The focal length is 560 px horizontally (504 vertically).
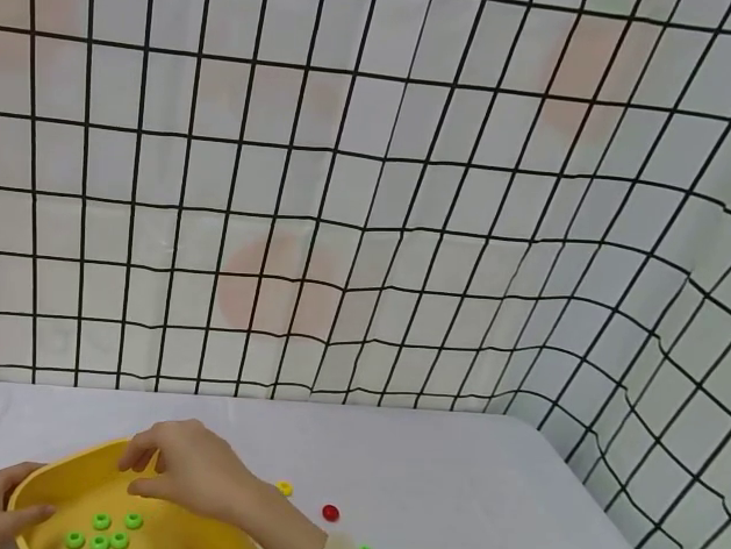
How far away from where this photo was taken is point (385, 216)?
643 mm

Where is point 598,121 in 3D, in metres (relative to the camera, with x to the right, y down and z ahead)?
(0.235, -0.180, 0.678)

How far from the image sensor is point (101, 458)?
0.511m

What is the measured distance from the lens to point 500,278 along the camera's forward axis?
0.735m

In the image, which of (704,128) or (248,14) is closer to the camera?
(248,14)

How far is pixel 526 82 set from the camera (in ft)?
2.037

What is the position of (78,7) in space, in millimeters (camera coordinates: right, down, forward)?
(-251, -267, 452)

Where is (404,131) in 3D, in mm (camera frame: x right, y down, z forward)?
(36, -160, 596)

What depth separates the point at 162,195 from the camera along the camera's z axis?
1.843ft

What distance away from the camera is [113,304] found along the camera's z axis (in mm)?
608

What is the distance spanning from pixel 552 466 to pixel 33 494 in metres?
0.619

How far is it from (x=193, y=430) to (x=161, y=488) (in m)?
0.055

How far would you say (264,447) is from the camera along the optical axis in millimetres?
658

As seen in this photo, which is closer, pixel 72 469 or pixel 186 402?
pixel 72 469

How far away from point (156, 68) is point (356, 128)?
0.691 feet

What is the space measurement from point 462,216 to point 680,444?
1.106 feet

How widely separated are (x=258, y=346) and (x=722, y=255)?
489 mm

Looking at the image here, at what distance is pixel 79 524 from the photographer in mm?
479

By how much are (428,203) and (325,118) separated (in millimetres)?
159

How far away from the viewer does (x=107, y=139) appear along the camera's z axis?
0.516 m
